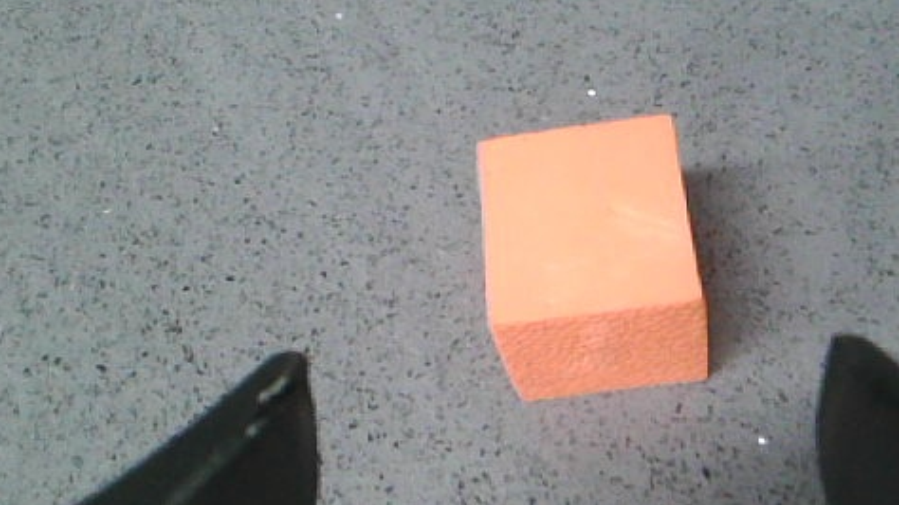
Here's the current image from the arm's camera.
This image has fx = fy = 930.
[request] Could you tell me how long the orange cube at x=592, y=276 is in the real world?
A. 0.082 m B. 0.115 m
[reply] A
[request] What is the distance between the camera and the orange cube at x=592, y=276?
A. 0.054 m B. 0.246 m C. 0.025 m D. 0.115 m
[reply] B
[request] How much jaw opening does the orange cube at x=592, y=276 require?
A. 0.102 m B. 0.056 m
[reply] B
